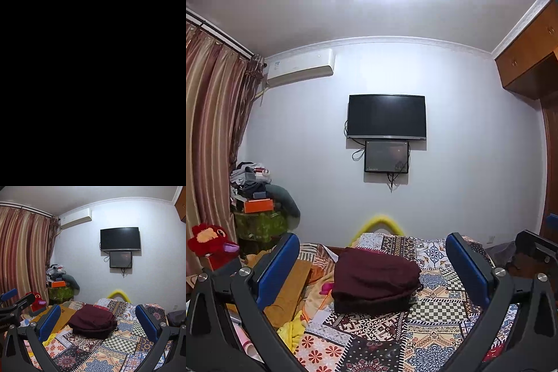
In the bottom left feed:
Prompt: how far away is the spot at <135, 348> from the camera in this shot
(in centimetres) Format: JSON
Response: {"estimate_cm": 34.1}

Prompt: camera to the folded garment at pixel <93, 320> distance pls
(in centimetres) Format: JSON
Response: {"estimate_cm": 46.2}

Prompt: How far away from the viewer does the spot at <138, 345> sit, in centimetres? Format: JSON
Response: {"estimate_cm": 36.1}

